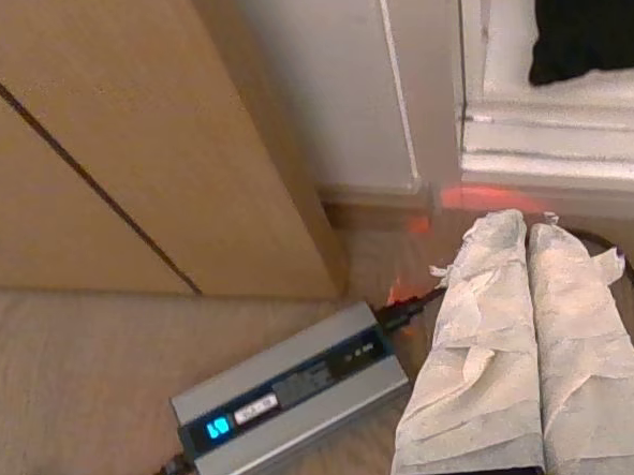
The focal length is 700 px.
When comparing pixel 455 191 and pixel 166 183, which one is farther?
pixel 455 191

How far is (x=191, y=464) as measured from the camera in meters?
0.71

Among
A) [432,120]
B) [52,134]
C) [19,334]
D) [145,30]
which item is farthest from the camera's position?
[19,334]

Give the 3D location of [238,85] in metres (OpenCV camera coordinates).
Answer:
(-0.048, -0.098, 0.476)

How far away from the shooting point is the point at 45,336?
87.4cm

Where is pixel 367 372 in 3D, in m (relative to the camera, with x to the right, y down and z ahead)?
(0.052, 0.138, 0.717)

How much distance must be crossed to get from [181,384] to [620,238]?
0.52 metres

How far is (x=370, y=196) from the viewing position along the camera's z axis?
31.52 inches

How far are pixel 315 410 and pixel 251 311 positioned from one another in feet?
0.55

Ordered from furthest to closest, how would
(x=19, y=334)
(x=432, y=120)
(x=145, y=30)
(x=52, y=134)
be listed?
(x=19, y=334), (x=432, y=120), (x=52, y=134), (x=145, y=30)

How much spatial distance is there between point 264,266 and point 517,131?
12.81 inches

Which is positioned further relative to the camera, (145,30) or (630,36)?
(630,36)

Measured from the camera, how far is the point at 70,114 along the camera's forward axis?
0.53 meters

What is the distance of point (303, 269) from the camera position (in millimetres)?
732

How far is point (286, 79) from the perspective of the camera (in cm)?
65.0

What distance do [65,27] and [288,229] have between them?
262 mm

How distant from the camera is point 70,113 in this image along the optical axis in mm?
527

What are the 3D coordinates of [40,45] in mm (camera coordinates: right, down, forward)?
(-162, -115, 466)

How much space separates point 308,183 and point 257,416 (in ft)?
0.80

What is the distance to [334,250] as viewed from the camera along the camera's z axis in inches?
29.27

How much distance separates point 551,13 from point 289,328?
459mm

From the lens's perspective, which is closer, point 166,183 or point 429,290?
point 166,183

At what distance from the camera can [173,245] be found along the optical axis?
711mm
